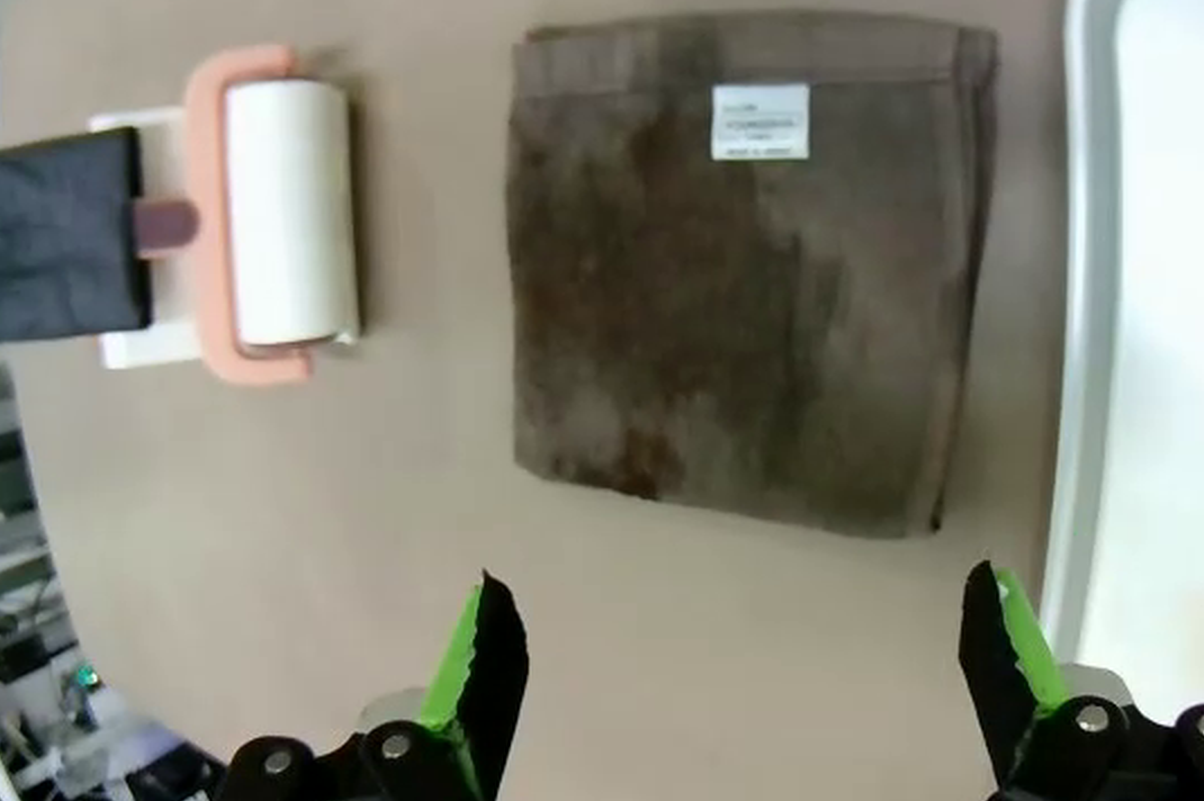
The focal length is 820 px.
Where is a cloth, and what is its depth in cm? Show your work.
Position in the image: (752, 266)
Endpoints: (726, 512), (759, 11)
Span in pixels = √((759 - 726)² + (512 - 11)²) = 502 px
Physical span ≈ 16.5 cm
Depth = focal length × physical span / span in pixels = 820 × 16.5 / 502 = 27.0 cm
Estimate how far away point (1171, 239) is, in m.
0.22
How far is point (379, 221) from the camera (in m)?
0.33
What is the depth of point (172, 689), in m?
0.49
